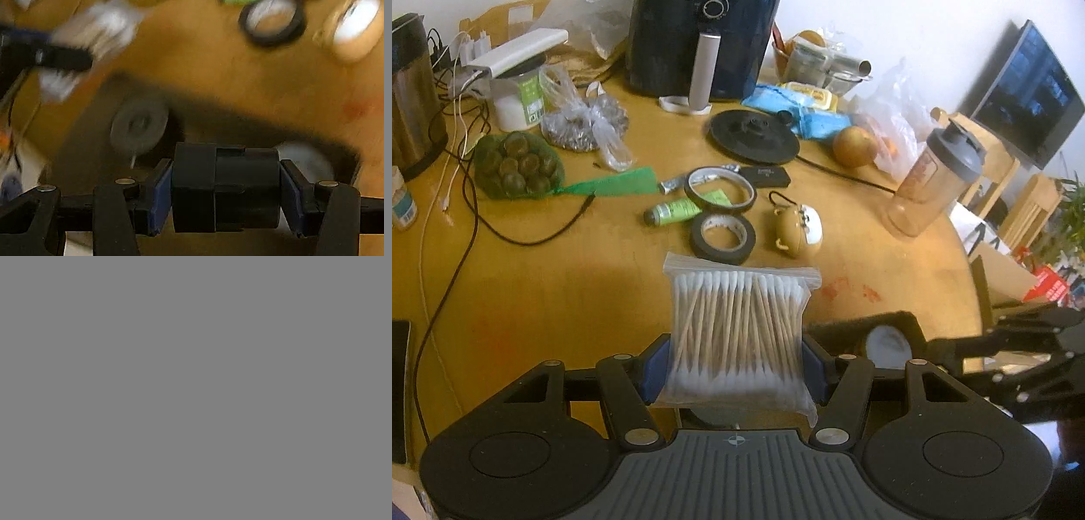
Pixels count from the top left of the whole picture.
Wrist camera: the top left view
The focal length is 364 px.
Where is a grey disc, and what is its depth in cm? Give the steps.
Pixel: (139, 125)
Opposite edges: (123, 154), (155, 95)
Apparent span = √((155 − 123)² + (154 − 95)²) = 67 px
True span ≈ 6.0 cm
Distance = focal length × true span ÷ apparent span = 364 × 6.0 ÷ 67 = 32.6 cm
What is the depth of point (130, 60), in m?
0.45
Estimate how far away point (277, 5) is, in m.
0.39
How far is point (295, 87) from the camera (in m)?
0.34
